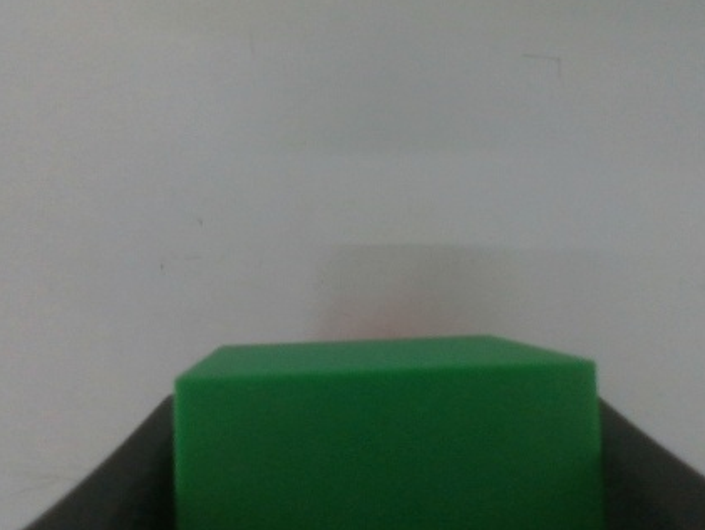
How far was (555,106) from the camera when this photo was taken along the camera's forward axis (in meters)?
0.277

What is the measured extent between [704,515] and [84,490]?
0.068m

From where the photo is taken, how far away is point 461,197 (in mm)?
269

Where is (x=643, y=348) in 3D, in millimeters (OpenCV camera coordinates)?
(104, 30, 270)

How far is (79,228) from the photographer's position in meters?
0.254

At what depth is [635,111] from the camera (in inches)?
11.02

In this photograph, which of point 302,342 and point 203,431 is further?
point 302,342

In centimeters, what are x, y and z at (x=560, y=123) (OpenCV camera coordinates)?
(7.6, -5.2, 27.6)

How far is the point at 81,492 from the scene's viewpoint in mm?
89

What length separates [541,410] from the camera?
0.105 m

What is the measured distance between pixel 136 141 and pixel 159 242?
3.5 centimetres

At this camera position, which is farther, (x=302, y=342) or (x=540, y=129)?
(x=540, y=129)

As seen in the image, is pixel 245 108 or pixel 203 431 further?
pixel 245 108

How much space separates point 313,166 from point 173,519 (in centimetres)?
18.0

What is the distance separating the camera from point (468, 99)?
10.79 inches

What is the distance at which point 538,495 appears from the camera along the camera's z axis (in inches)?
4.04

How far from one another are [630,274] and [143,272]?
0.561 ft

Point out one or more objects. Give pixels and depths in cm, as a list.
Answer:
- small matte green cube (389, 446): 10.2 cm
